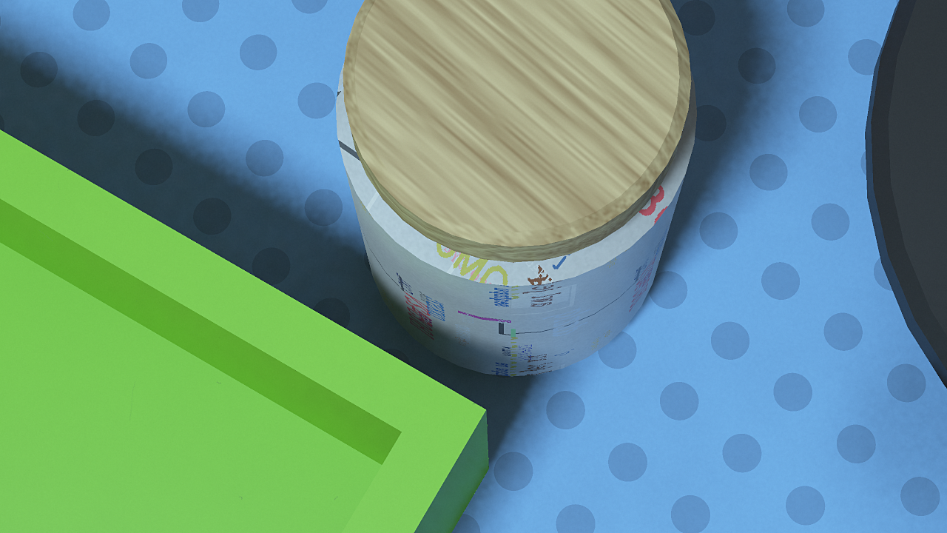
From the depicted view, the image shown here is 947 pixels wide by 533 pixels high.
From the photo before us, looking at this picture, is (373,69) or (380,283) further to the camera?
(380,283)

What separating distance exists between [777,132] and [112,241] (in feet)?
0.494

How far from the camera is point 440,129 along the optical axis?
36.0cm

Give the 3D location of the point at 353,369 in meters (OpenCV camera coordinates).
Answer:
(-0.020, 0.017, 0.389)

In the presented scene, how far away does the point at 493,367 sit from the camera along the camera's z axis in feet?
1.478

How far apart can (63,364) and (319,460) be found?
55mm

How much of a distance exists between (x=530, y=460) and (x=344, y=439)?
1.50 inches

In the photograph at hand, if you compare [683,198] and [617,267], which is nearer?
[617,267]

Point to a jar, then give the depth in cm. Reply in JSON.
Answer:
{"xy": [515, 168], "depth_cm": 35.9}

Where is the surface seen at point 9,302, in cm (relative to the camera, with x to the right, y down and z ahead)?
(-9.4, 0.7, 46.6)

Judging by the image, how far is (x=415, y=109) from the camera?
361 millimetres

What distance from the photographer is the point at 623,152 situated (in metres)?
0.359

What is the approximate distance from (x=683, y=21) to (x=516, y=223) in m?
0.137

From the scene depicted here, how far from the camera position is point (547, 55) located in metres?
0.362

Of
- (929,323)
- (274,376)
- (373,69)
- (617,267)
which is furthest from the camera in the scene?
(929,323)

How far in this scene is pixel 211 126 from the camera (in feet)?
1.564

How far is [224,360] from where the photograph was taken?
1.438 feet

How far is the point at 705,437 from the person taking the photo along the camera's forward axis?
461 mm
